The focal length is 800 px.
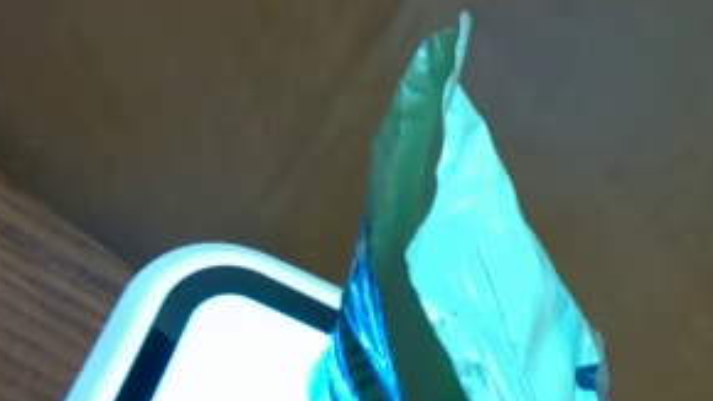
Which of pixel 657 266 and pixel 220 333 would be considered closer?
pixel 220 333

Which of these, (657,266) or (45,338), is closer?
(657,266)

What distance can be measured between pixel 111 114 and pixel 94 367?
0.134 metres

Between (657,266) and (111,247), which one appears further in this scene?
(111,247)

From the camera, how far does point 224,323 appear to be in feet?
0.556

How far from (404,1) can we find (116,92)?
0.103 m

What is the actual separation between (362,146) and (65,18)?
0.101m

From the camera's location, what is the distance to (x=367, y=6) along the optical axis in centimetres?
22.4

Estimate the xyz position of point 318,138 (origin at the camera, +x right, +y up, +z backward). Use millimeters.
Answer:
(-10, 18, -248)

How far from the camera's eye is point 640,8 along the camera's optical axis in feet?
0.635

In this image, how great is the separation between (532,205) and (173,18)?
11.9cm

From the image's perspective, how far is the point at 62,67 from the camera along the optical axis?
0.907 ft

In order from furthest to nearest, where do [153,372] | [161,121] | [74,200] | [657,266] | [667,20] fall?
[74,200] → [161,121] → [657,266] → [667,20] → [153,372]

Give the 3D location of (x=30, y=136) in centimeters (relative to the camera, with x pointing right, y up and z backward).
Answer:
(-10.6, 2.0, -29.2)

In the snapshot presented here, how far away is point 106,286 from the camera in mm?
271

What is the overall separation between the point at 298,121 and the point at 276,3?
34mm

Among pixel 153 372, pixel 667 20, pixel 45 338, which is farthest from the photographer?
pixel 45 338

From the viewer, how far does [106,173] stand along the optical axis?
0.939 ft

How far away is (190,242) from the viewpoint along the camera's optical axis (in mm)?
284

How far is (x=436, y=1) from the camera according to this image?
0.708 ft

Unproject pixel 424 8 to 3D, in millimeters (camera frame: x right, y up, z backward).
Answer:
(19, 51, -218)

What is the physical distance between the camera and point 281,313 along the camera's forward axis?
0.175 meters

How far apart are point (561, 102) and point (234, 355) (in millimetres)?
108
